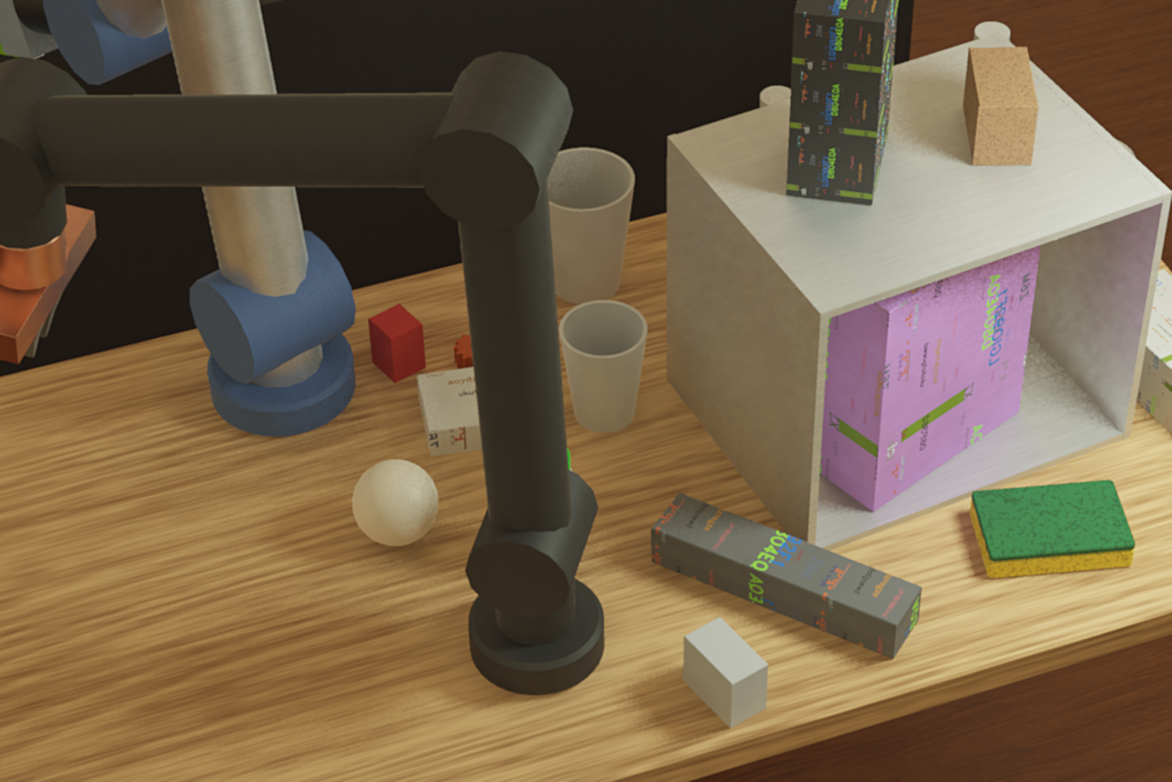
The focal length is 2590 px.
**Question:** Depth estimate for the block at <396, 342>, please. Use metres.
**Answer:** 2.13 m

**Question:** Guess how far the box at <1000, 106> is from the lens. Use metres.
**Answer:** 1.91 m

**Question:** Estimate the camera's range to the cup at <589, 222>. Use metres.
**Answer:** 2.15 m

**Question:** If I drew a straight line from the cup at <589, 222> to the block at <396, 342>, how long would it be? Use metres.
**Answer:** 0.19 m

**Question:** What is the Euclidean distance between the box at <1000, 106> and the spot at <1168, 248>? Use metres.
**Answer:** 1.76 m

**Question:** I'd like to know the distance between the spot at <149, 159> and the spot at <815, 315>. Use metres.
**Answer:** 0.49 m

